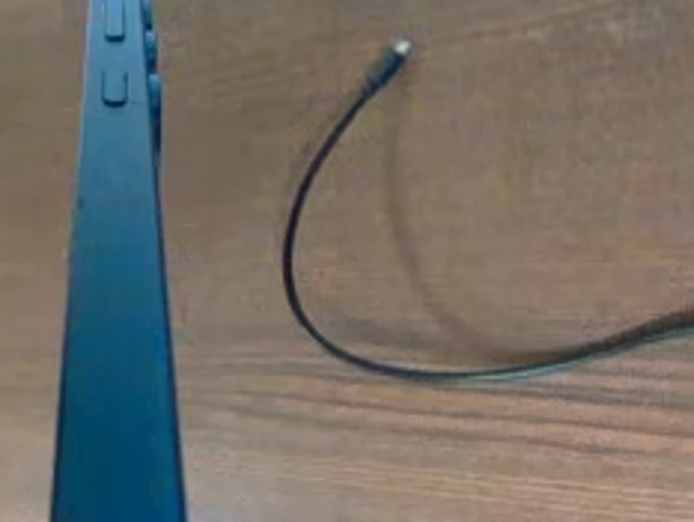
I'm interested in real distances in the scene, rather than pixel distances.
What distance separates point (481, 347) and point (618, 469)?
0.07 meters

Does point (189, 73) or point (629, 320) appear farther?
point (189, 73)

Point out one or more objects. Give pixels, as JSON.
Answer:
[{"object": "phone", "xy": [120, 258]}]

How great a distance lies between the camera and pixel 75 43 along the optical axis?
58.7 cm

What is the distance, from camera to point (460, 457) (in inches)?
16.92

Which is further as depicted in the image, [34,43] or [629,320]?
[34,43]

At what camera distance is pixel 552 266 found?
0.42 m

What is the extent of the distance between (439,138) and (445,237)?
46mm

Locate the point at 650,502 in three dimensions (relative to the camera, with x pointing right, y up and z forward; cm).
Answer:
(10.9, -8.9, 39.2)

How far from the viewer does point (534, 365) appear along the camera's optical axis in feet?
1.38

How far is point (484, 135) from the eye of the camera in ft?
1.46

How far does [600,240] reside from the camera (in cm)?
41.5

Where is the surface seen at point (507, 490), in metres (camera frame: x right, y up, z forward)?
(0.062, -0.093, 0.418)

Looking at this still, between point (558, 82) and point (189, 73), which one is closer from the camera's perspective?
point (558, 82)

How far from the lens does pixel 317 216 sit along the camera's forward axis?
1.581 ft

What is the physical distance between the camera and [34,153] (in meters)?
0.59

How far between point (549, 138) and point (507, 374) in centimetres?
10.0

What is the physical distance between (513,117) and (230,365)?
182 mm
